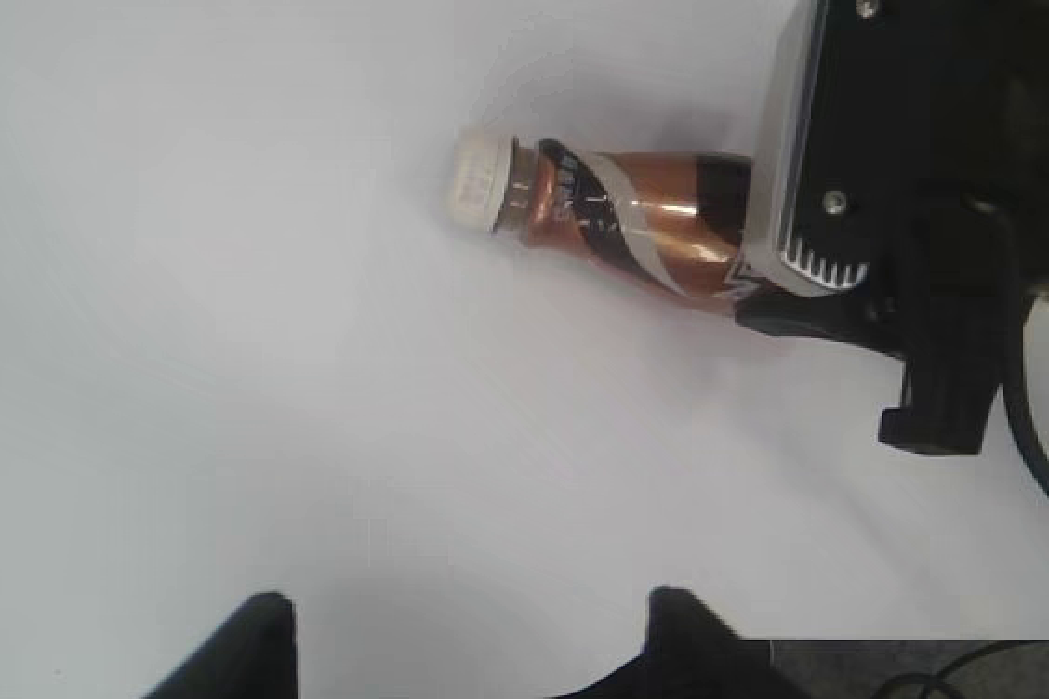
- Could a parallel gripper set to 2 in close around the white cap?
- Yes
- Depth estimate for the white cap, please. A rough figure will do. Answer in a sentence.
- The picture puts the white cap at a depth of 12 in.
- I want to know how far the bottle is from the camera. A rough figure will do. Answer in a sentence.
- The camera is separated from the bottle by 12 in.
